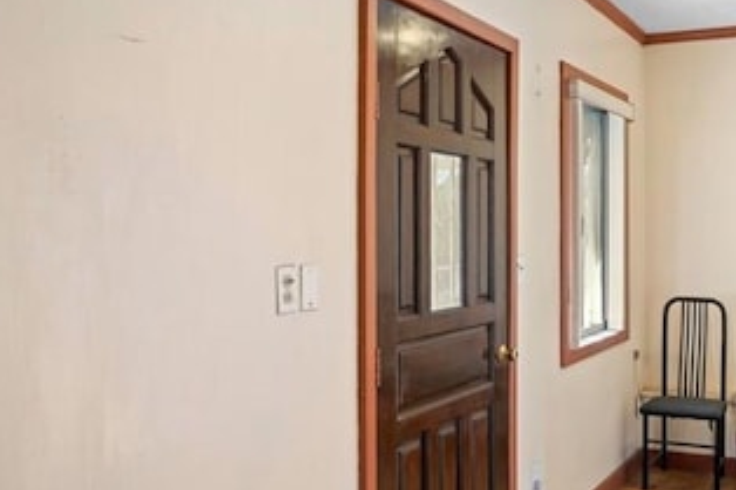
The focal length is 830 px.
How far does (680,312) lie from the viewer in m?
4.53

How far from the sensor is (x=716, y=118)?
4423 millimetres

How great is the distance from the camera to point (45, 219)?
1.48 m

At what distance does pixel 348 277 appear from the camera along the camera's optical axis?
2.22 meters

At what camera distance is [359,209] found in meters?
2.24

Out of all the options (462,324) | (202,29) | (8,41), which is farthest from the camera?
(462,324)

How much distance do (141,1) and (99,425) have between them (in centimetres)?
78

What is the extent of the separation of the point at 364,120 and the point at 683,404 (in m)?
2.66

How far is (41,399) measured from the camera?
1482 mm

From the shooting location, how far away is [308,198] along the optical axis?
6.80ft

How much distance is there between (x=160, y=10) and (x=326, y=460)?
1126mm

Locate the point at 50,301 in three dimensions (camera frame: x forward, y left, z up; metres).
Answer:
(1.49, 0.51, -0.09)

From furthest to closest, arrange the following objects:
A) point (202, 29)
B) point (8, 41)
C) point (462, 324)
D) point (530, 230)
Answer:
point (530, 230) → point (462, 324) → point (202, 29) → point (8, 41)

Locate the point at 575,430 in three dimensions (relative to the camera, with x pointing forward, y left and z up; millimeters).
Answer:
(3654, -933, -833)

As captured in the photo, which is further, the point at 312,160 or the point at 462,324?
the point at 462,324

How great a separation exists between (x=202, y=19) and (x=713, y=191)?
3.49 metres

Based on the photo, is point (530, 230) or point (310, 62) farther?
point (530, 230)

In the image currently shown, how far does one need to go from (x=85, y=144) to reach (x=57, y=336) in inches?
13.0

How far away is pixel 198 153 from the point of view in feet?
5.81

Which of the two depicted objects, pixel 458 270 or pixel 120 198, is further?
pixel 458 270

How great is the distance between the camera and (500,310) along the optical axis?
117 inches

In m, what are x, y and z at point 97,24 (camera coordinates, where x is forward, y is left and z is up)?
(1.57, 0.46, 0.39)

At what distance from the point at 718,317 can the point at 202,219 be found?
3507mm
